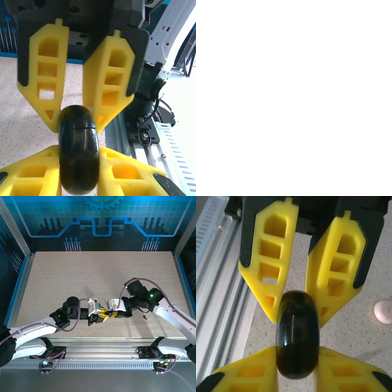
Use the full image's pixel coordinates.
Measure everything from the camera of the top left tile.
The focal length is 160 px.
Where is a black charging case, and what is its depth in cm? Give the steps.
Pixel: (78, 159)
Endpoints: (59, 150), (98, 149)
Apparent span = √((98 - 59)² + (150 - 149)²) = 39 px
Actual span ≈ 1.8 cm
Depth = focal length · actual span / apparent span = 160 · 1.8 / 39 = 7.4 cm
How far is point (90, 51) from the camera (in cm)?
12.4
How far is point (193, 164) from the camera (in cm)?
31.8
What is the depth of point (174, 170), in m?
0.301
